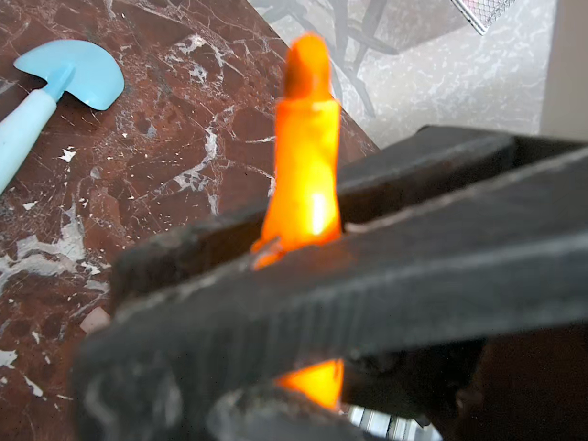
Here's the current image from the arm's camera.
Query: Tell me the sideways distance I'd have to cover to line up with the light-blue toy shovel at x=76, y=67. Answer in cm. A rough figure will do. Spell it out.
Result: Sixteen centimetres left.
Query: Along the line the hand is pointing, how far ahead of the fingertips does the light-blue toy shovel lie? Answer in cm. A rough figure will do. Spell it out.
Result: Twenty-four centimetres.
